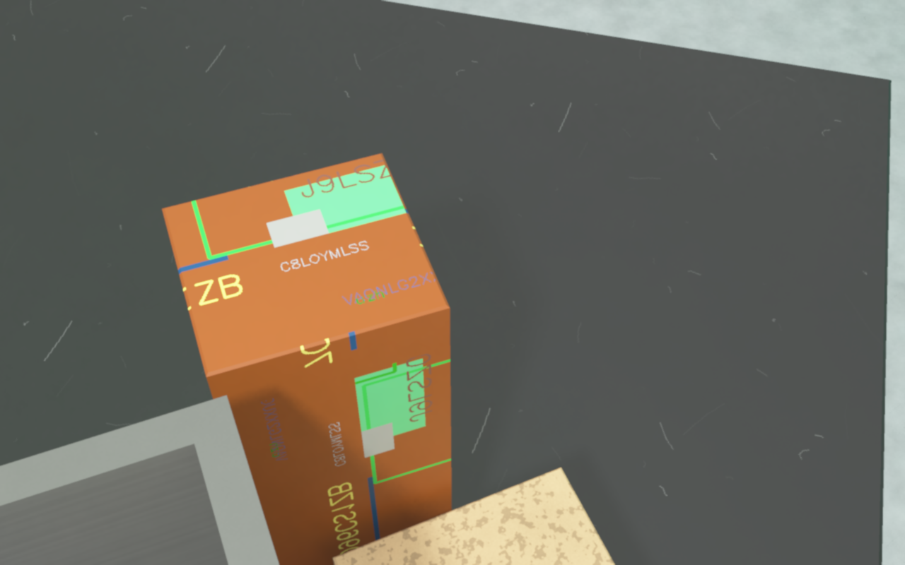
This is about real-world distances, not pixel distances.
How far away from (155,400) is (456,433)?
145 mm

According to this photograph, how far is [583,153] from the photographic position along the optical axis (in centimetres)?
65.1

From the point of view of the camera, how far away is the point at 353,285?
0.34 meters

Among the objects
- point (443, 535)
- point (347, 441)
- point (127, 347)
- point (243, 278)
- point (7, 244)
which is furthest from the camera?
point (7, 244)

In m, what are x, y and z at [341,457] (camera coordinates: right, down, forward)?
(-0.037, 0.058, 0.379)

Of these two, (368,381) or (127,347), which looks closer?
(368,381)

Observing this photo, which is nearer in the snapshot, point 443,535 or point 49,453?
point 49,453

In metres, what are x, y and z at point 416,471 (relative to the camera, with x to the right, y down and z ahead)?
(-0.013, 0.066, 0.404)

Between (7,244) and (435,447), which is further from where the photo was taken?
(7,244)

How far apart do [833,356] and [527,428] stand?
15.8 centimetres

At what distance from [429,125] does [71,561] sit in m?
0.41

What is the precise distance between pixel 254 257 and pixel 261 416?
0.157 feet

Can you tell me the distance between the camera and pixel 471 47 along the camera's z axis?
707 millimetres

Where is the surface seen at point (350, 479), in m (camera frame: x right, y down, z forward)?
(-0.035, 0.067, 0.392)

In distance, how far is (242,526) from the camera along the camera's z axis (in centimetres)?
26.9

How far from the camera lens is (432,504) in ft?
1.40

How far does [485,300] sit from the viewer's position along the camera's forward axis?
23.12 inches

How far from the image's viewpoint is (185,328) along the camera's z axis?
0.58 metres

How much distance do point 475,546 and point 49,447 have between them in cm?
23.1

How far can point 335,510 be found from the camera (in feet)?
1.33

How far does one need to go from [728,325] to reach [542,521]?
0.20m

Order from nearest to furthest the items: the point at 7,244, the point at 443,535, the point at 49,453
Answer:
the point at 49,453 < the point at 443,535 < the point at 7,244

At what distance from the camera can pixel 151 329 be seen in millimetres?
577
